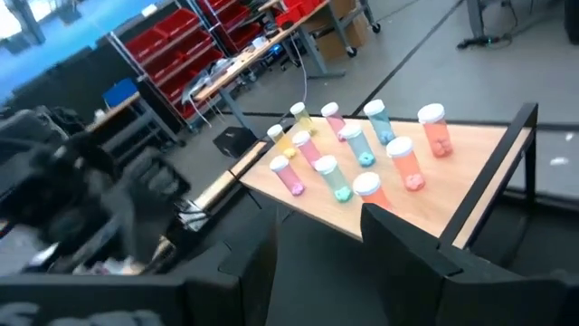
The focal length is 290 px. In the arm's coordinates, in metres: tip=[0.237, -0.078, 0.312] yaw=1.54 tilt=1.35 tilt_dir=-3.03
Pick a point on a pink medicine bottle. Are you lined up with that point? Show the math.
Pink medicine bottle: at (280, 167)
Where the gripper would land if lowered straight down: below the picture
Gap right in the picture ≈ -0.107 m
Gap up in the picture ≈ 0.253 m
Picture right, in the arm's axes = (cos(yaw), sin(yaw)) = (cos(1.54), sin(1.54)) = (0.031, 1.000)
Picture up, in the arm's axes = (-sin(yaw), cos(yaw)) = (-1.000, 0.031)
Move = gap right × picture right + gap up × picture up = -0.107 × (0.031, 1.000) + 0.253 × (-1.000, 0.031) = (-0.256, -0.099) m
New position = tip + move = (0.237, -0.078) + (-0.256, -0.099) = (-0.019, -0.177) m
Length of the move = √((-0.256)² + (-0.099)²) = 0.274 m
Lined up (within 0.02 m)? 0.274 ≥ 0.02, so no
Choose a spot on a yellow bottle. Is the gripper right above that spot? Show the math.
Yellow bottle: at (298, 111)
Where the gripper would land if lowered straight down: below the picture
Gap right in the picture ≈ -0.076 m
Gap up in the picture ≈ 0.402 m
Picture right, in the arm's axes = (cos(yaw), sin(yaw)) = (cos(1.54), sin(1.54)) = (0.031, 1.000)
Picture up, in the arm's axes = (-sin(yaw), cos(yaw)) = (-1.000, 0.031)
Move = gap right × picture right + gap up × picture up = -0.076 × (0.031, 1.000) + 0.402 × (-1.000, 0.031) = (-0.404, -0.064) m
New position = tip + move = (0.237, -0.078) + (-0.404, -0.064) = (-0.167, -0.142) m
Length of the move = √((-0.404)² + (-0.064)²) = 0.409 m
Lined up (within 0.02 m)? 0.409 ≥ 0.02, so no
